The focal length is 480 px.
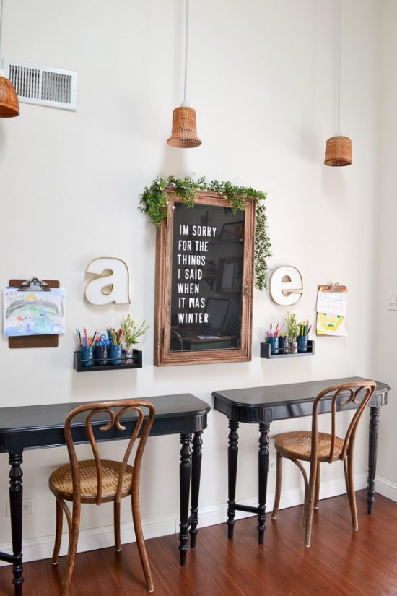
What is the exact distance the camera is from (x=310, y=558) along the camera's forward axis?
8.60 ft

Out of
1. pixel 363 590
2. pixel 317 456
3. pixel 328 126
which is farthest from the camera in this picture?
pixel 328 126

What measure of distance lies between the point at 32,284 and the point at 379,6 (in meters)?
3.26

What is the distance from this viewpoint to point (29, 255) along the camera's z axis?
250 centimetres

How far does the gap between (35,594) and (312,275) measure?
2459 millimetres

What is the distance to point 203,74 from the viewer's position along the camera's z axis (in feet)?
9.64

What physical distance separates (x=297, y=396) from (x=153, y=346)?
2.97 ft

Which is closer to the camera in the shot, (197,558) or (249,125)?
(197,558)

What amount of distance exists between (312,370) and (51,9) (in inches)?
106

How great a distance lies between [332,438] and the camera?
273 centimetres

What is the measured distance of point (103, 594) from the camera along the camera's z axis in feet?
7.41

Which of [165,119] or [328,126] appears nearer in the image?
[165,119]

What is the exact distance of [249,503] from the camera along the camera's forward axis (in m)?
3.12

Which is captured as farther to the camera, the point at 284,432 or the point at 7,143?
the point at 284,432

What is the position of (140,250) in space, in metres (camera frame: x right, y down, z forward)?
(-0.33, -0.27, 2.77)

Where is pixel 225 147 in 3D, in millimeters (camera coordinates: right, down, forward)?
(170, -947, 3016)

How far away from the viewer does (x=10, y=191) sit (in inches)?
96.7

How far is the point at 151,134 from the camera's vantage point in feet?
9.16

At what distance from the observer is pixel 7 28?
243 centimetres

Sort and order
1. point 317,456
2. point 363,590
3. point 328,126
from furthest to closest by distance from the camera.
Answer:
1. point 328,126
2. point 317,456
3. point 363,590

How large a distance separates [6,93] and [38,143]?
1.27 ft

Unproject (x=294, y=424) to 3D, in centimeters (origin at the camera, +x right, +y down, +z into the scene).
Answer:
(66, 87, 329)

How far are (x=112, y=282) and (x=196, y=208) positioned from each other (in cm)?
69
